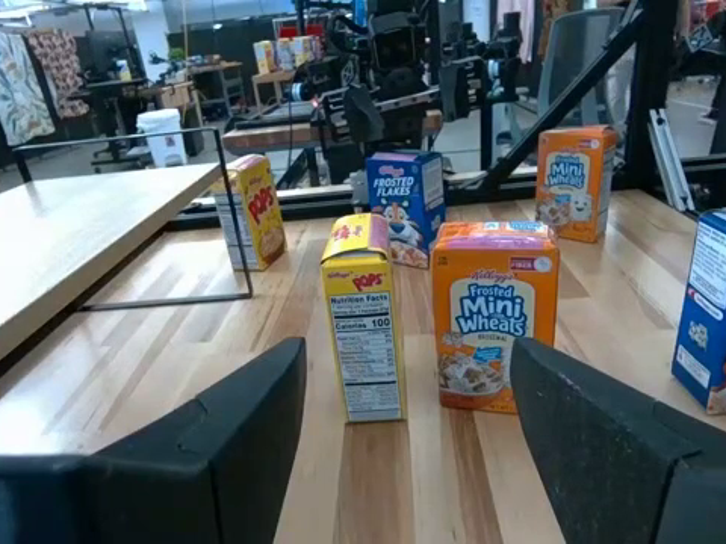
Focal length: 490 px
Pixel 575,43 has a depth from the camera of 222.6 cm.
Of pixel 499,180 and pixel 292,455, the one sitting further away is pixel 499,180.
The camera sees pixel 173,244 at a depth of 72.6 cm.
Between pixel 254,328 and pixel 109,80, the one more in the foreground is pixel 254,328.
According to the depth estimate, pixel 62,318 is 54.3 cm from the camera.
